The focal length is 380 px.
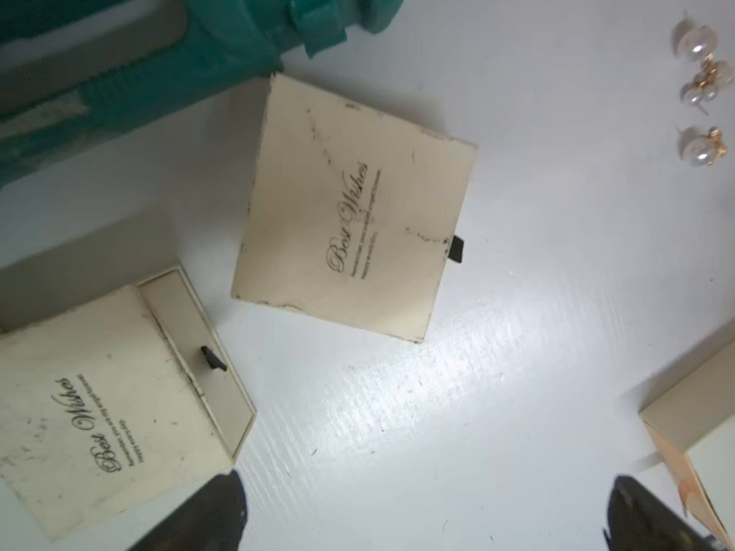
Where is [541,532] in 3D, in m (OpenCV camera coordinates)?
(0.108, 0.148, 0.215)

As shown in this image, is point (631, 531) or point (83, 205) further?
point (83, 205)

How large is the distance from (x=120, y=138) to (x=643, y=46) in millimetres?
230

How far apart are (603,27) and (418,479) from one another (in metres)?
0.229

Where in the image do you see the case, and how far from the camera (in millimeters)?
(354, 210), 143 millimeters

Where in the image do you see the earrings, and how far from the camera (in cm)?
(703, 95), 16.0 cm

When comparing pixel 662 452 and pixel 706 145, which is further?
pixel 662 452

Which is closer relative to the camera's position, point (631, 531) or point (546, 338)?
point (631, 531)

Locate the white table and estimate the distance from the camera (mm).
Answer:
[469,414], 197 mm

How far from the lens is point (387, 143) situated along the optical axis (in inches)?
5.44

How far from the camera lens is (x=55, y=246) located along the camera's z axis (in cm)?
17.7

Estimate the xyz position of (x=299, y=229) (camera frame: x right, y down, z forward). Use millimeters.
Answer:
(-24, -16, 144)

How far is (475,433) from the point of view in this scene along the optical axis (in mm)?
200

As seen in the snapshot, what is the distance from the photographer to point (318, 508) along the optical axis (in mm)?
208

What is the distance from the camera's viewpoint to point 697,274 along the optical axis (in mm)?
182

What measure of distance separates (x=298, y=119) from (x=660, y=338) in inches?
8.43

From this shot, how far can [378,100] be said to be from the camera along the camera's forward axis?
16.3 centimetres

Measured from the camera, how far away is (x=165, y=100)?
13.4 centimetres

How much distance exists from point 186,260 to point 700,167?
0.829ft

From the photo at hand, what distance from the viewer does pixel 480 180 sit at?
17.0 cm
